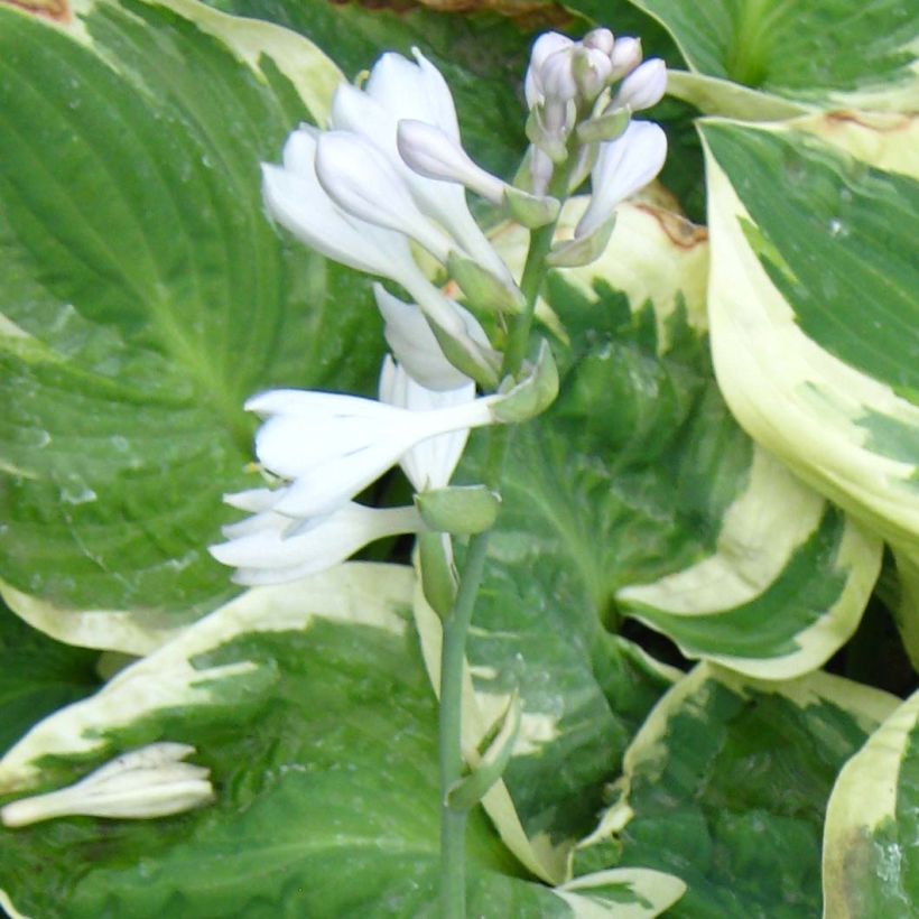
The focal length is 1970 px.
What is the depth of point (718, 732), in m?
0.584
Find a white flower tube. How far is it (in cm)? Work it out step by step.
Location: (344, 442)
Endpoints: (259, 460), (501, 397)
Span in pixels = √((501 - 259)² + (460 - 397)²) = 250 px
Actual span ≈ 4.6 cm
Depth = focal length · actual span / span in pixels = 1970 · 4.6 / 250 = 36.2 cm
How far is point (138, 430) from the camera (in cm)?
55.9
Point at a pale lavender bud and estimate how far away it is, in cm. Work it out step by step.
Location: (539, 61)
Endpoints: (527, 104), (555, 31)
Span in pixels = √((555 - 527)² + (104 - 31)²) = 78 px
Actual span ≈ 1.5 cm
Depth = focal length · actual span / span in pixels = 1970 · 1.5 / 78 = 37.9 cm
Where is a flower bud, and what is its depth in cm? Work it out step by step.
Location: (444, 159)
Endpoints: (398, 130), (502, 196)
Span in pixels = √((502 - 398)² + (196 - 130)²) = 123 px
Actual span ≈ 2.2 cm
Depth = focal length · actual span / span in pixels = 1970 · 2.2 / 123 = 35.2 cm
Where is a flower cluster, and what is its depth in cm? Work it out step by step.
Location: (430, 339)
Endpoints: (265, 581), (551, 34)
Span in pixels = √((551 - 265)² + (581 - 34)²) = 617 px
Actual span ≈ 11.7 cm
Depth = focal length · actual span / span in pixels = 1970 · 11.7 / 617 = 37.4 cm
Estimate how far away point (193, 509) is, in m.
0.564
